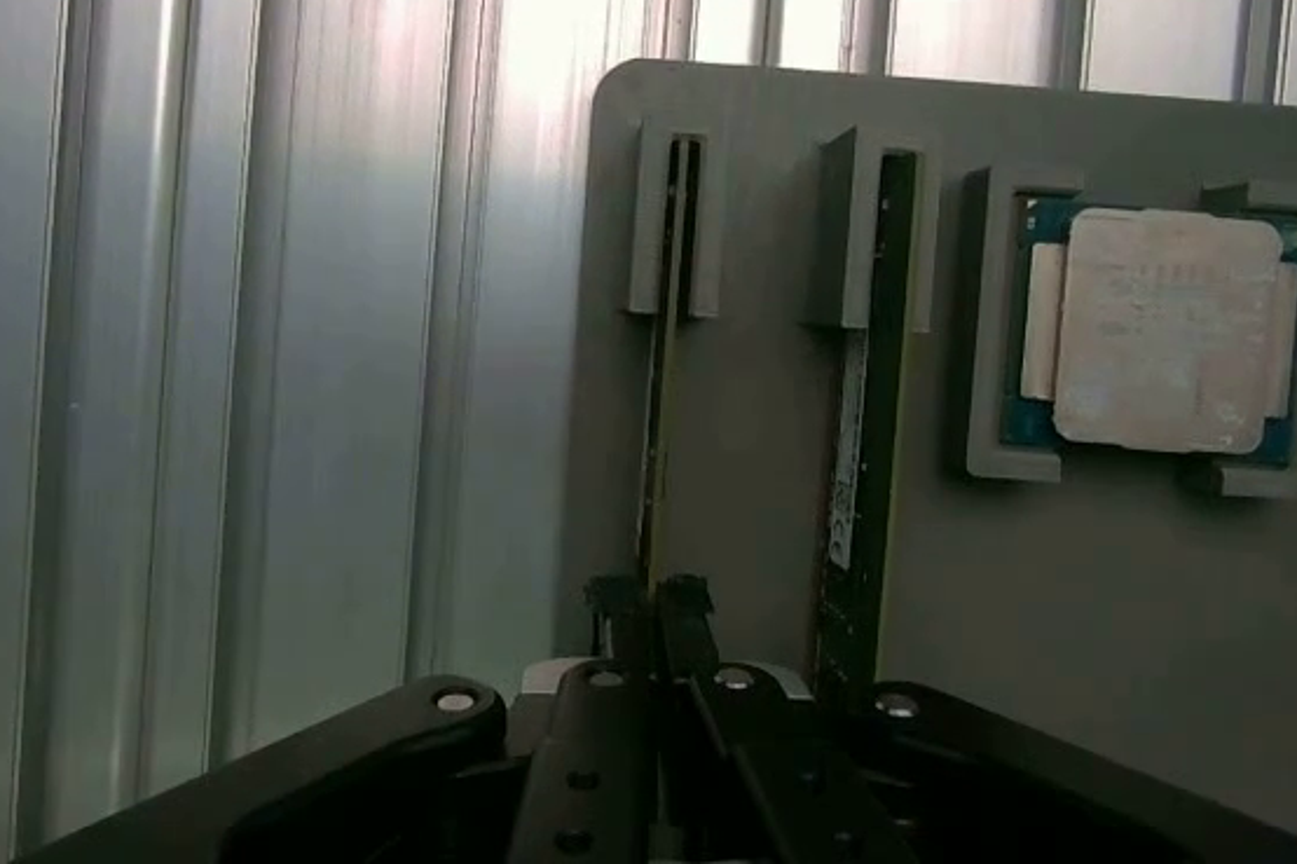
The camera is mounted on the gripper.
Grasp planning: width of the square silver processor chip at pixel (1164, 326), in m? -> I'd say 0.041 m.
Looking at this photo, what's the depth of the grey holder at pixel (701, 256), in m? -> Roughly 0.166 m.
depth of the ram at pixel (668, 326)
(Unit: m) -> About 0.172 m from the camera.
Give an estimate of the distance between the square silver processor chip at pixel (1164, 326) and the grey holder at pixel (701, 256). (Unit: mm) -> roughly 86 mm
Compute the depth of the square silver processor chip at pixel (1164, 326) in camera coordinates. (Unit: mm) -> The camera is 166 mm from the square silver processor chip at pixel (1164, 326).
